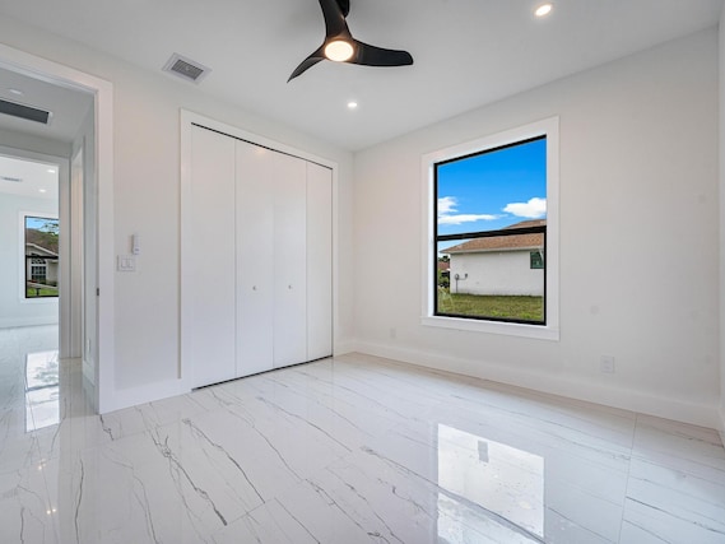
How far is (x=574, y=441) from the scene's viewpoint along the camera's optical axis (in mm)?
2111

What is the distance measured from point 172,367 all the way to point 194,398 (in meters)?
0.31

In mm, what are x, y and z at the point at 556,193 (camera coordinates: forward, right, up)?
(2922, 1607, 660)

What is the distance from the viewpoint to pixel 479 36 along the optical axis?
92.4 inches

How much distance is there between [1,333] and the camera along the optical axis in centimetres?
559

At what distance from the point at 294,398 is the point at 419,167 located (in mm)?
2720

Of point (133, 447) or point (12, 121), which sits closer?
point (133, 447)

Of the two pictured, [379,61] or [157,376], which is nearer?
[379,61]

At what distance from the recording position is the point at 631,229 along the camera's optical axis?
2.59 m

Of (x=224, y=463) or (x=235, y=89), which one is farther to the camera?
(x=235, y=89)

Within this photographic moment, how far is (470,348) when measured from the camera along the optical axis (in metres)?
3.41

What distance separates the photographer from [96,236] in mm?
2399

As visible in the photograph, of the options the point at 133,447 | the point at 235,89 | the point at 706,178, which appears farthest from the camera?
the point at 235,89

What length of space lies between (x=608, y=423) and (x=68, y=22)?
4.41 m

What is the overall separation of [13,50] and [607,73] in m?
4.12

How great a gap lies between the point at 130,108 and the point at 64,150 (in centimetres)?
223

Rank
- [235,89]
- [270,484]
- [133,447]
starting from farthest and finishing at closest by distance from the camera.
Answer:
[235,89] > [133,447] > [270,484]

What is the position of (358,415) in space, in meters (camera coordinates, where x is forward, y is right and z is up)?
(2.44, -0.04, -1.03)

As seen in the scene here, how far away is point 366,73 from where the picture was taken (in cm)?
273

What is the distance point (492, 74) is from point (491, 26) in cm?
59

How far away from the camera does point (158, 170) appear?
105 inches

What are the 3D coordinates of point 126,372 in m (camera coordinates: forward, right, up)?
(2.48, -1.79, -0.76)

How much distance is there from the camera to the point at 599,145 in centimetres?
273
